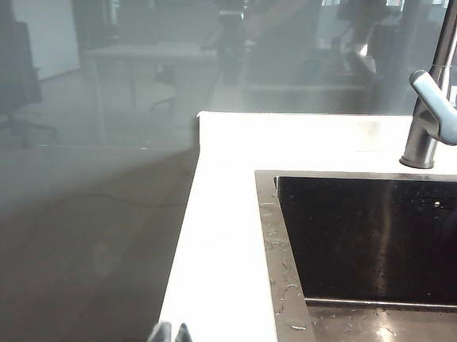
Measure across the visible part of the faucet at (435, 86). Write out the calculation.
Physical size ≈ 20.0 cm
Endpoints: (426, 168), (443, 20)
Size in pixels = √((443 - 426)² + (168 - 20)²) = 149 px
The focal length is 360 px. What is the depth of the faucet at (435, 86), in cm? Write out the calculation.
Distance = focal length · physical size / size in pixels = 360 · 20.0 / 149 = 48.3 cm
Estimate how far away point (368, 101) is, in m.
0.59
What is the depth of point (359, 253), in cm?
52.6
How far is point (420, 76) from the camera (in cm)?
43.1
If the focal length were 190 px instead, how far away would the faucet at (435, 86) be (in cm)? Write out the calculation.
Distance = focal length · physical size / size in pixels = 190 · 20.0 / 149 = 25.5 cm
